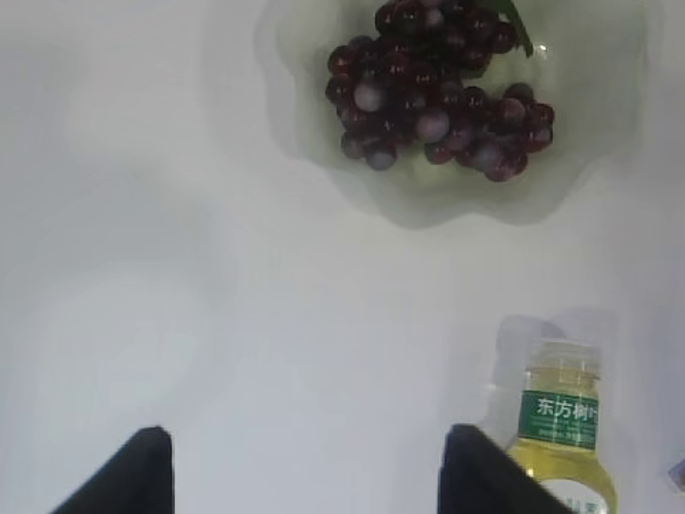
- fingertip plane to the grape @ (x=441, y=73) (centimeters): 32.4
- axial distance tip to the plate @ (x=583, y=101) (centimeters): 37.0
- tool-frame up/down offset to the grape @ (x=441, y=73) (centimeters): up 4.5
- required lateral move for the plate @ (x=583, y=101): right
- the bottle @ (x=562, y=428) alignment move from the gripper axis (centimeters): right 14.2 and down 13.3
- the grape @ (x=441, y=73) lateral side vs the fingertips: right
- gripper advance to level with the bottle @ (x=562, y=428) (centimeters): 22.8
